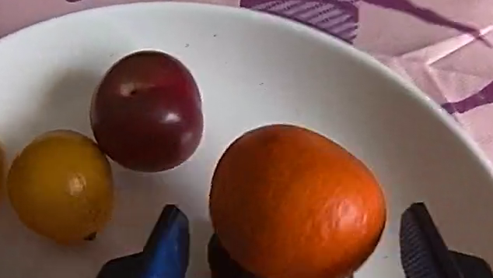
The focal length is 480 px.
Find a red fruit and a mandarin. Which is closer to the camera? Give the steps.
Red fruit: at (147, 103), depth ≈ 14.4 cm
Mandarin: at (298, 209), depth ≈ 10.4 cm
Depths: 10.4 < 14.4
Closer: mandarin
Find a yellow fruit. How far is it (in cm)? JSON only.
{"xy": [61, 191], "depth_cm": 13.1}
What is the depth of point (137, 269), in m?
0.089
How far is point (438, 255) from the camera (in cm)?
9.4
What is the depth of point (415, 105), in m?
0.161
